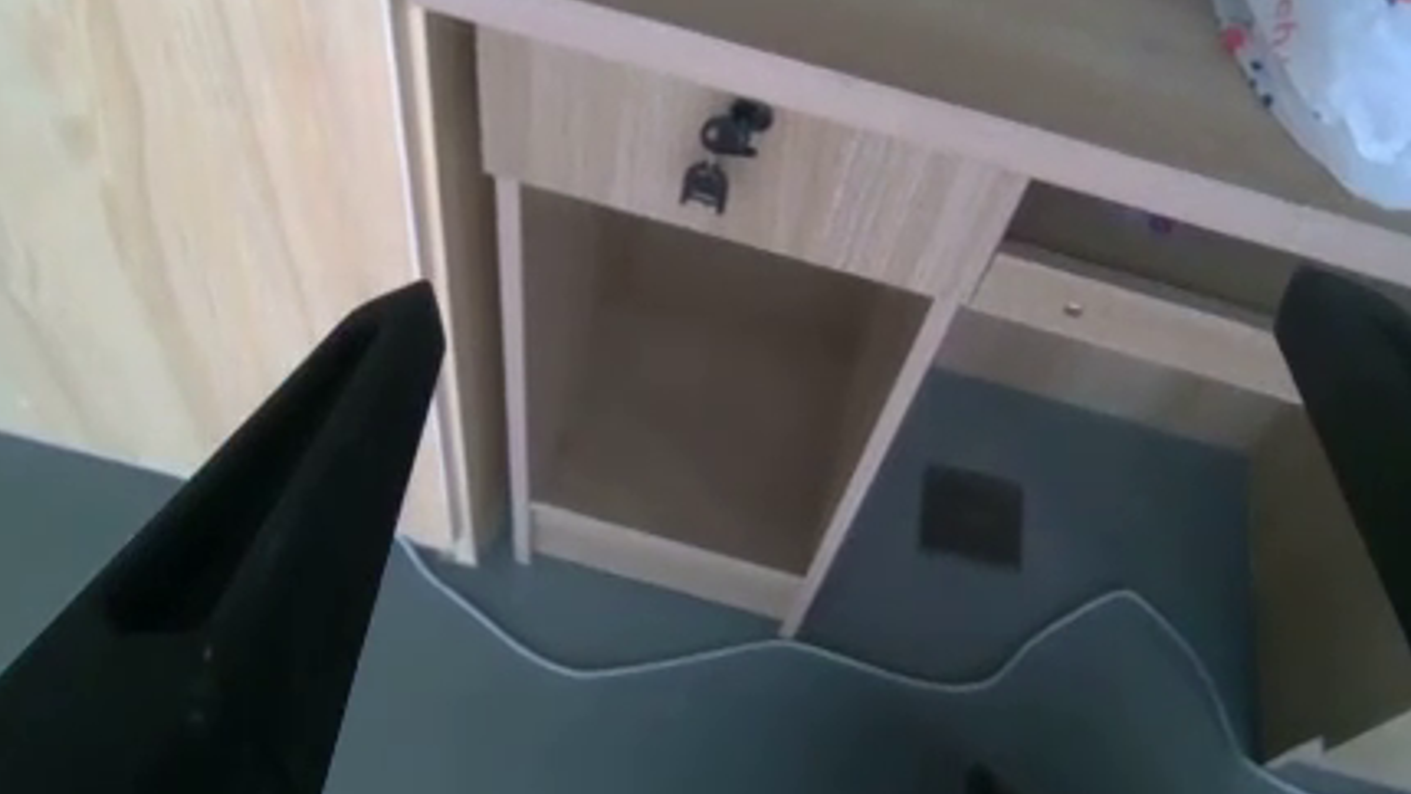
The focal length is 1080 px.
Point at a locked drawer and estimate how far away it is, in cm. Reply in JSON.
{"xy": [802, 188], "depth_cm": 58.0}
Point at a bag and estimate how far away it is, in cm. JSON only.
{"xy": [1399, 80], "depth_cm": 48.1}
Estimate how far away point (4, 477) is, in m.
1.068
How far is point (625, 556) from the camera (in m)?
1.042
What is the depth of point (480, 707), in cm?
100.3
